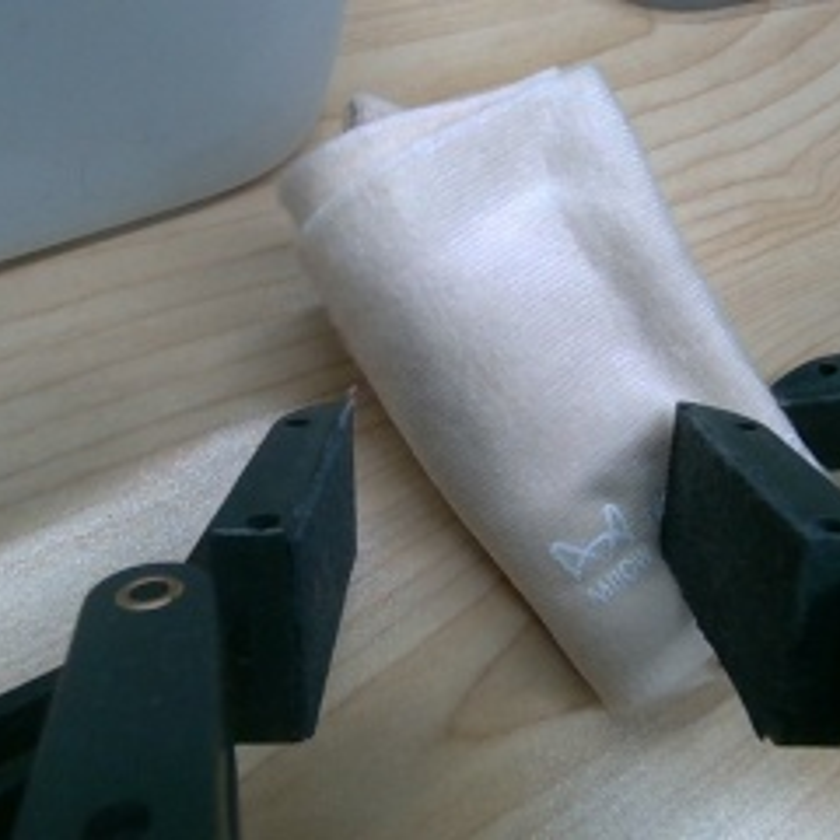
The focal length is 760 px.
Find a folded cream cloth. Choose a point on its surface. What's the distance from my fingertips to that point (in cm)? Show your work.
Where the fingertips would meet: pixel (506, 471), depth ≈ 11.4 cm
Folded cream cloth: pixel (540, 351), depth ≈ 9.4 cm
Forward = object depth - fingertip depth = 9.4 - 11.4 = -2.0 cm
Right of the fingertips ≈ 0.3 cm
Down from the fingertips ≈ -1.6 cm
Straight-line distance = √(forward² + right² + down²) = √((-2.0)² + 0.3² + (-1.6)²) = 2.6 cm
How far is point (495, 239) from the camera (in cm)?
9.3
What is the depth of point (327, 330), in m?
0.131
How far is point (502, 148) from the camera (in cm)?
9.3
